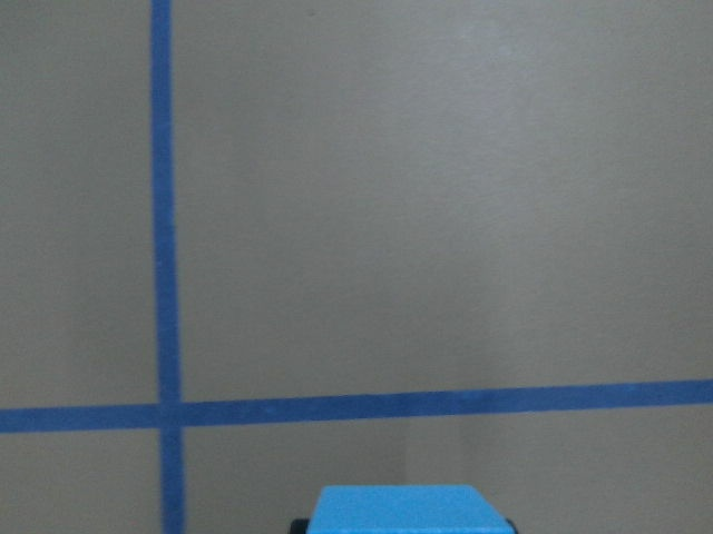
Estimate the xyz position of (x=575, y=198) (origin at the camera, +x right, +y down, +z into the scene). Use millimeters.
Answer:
(95, -29, 223)

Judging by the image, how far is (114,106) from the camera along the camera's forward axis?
0.238m

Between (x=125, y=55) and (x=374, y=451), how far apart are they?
212 mm

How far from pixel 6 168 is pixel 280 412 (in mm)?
169

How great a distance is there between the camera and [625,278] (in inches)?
8.55

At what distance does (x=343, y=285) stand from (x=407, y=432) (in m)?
0.066

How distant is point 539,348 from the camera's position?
0.214 m

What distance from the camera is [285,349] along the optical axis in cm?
21.8

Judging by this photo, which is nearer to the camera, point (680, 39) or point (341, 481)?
point (341, 481)

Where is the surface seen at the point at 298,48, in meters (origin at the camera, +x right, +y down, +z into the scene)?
(-0.027, -0.101, 0.238)

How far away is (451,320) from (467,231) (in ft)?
0.129

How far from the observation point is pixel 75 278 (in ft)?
0.742

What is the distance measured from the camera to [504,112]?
0.230m

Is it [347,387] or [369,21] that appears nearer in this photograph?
[347,387]

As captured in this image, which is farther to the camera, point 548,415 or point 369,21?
point 369,21

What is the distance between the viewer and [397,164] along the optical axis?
0.750 feet

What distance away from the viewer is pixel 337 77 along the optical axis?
0.236m

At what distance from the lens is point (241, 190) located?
0.752 feet

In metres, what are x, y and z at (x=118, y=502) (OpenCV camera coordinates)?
(-0.098, 0.098, 0.211)

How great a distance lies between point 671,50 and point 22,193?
0.988 feet

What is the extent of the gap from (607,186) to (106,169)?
22.3 cm
